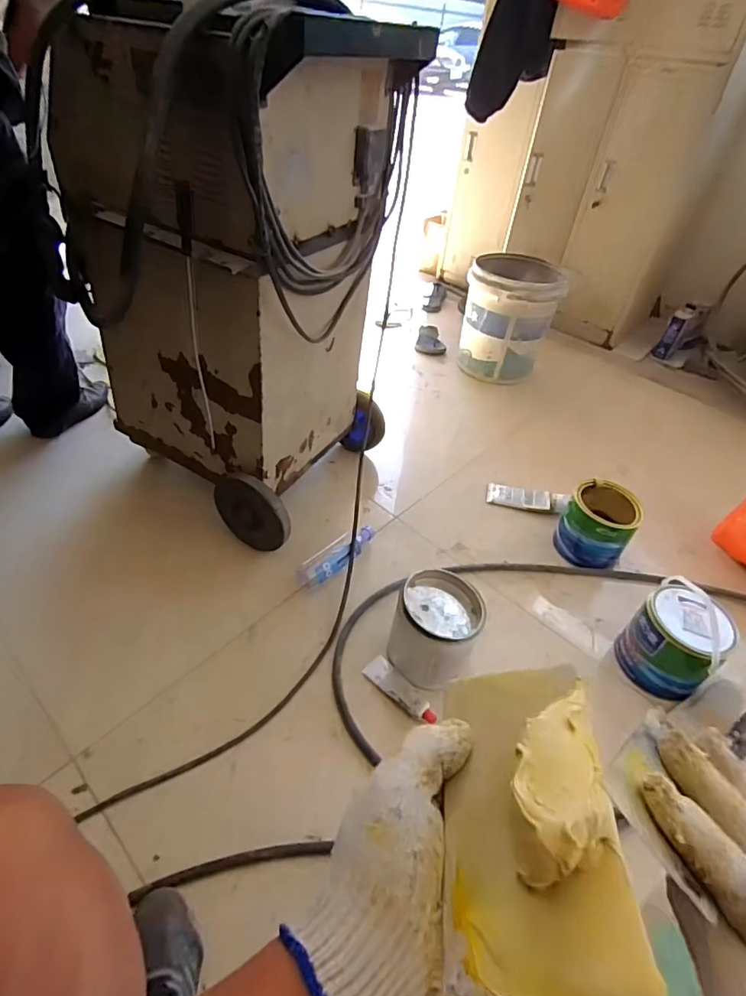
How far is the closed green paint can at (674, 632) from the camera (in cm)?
97.0
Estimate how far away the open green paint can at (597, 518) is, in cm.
121.6
